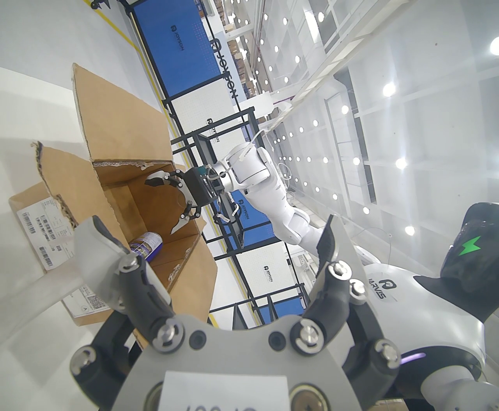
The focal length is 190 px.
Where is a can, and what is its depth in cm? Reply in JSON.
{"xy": [146, 245], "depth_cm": 43.8}
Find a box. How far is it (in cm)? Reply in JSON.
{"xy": [195, 275], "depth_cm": 42.2}
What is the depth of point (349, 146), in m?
4.95
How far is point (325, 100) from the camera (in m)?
5.01
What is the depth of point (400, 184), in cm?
416.3
